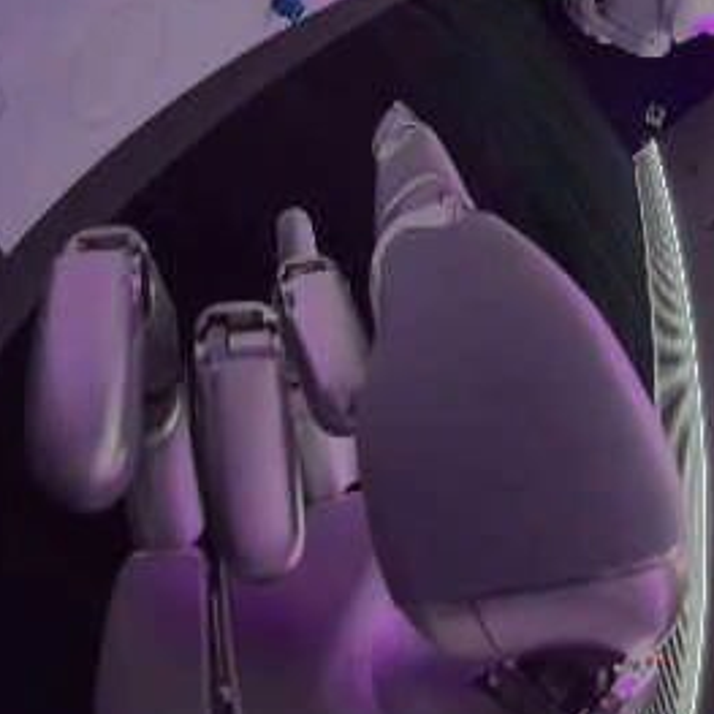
Which one is more in the foreground, the point at (x=153, y=58) or the point at (x=623, y=215)? Use a full sentence. -> Comparing how far the point at (x=153, y=58) and the point at (x=623, y=215) are from the camera, the nearer is the point at (x=153, y=58).
What is the distance between the camera and the point at (x=99, y=180)? Use a full sentence. -> Measured from the camera, the point at (x=99, y=180) is 0.213 m away.
Between the point at (x=318, y=12) and the point at (x=631, y=204), which is nearer the lens? Use a full sentence. -> In the depth comparison of the point at (x=631, y=204) and the point at (x=318, y=12), the closer one is the point at (x=318, y=12).
